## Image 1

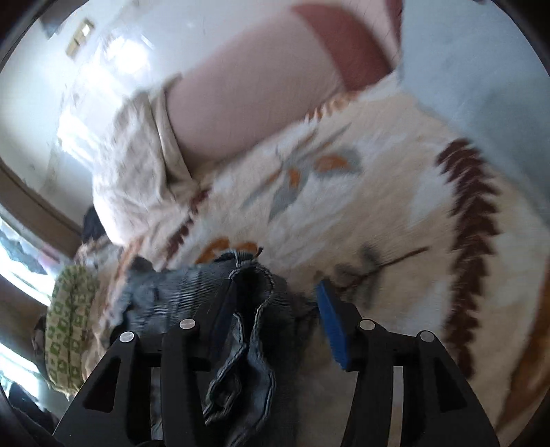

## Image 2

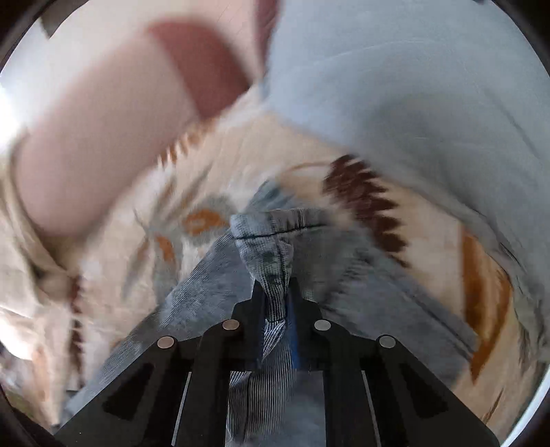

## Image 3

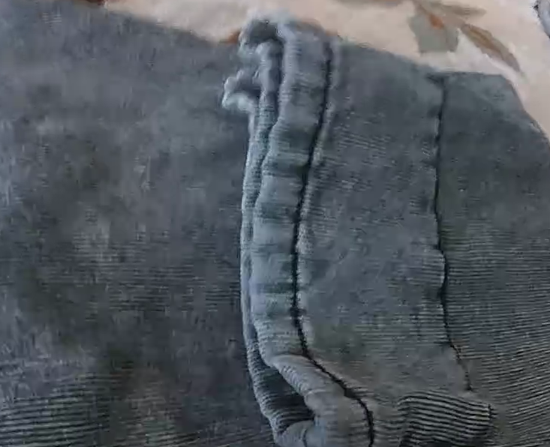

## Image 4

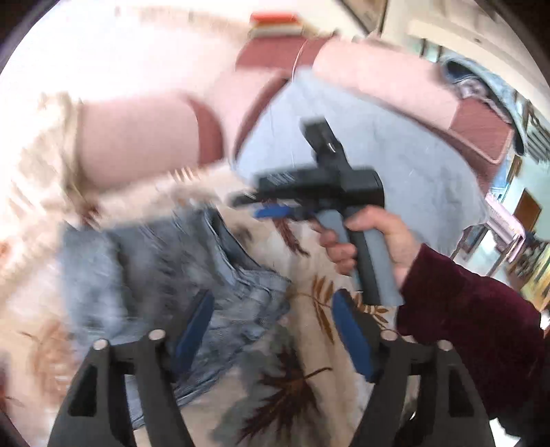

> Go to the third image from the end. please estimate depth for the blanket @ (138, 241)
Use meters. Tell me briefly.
I'd say 0.192 meters.
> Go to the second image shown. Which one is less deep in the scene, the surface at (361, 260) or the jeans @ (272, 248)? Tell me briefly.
Looks like the jeans @ (272, 248).
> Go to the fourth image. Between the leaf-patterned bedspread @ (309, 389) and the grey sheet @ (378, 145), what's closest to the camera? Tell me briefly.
the leaf-patterned bedspread
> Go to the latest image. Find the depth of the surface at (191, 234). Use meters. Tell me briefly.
Roughly 0.237 meters from the viewpoint.
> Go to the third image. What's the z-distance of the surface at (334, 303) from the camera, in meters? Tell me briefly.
Somewhere near 0.117 meters.
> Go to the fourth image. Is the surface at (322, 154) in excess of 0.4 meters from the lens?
no
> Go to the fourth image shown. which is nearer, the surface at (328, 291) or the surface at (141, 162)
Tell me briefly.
The surface at (328, 291), by the look of it.
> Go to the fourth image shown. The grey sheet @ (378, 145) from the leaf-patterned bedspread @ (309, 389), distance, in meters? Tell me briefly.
Just about 0.469 meters.
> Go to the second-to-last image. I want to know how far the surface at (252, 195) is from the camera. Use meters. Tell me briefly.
It's roughly 0.128 meters from the lens.
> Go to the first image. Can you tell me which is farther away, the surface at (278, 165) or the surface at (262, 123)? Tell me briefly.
The surface at (262, 123) is further.
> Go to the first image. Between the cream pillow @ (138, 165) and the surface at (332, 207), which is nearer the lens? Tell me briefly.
the surface at (332, 207)
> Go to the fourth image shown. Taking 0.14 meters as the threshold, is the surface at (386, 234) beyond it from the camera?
yes
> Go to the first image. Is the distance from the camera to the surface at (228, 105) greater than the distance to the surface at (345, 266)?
yes
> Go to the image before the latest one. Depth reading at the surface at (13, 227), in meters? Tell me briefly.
Maybe 0.101 meters.
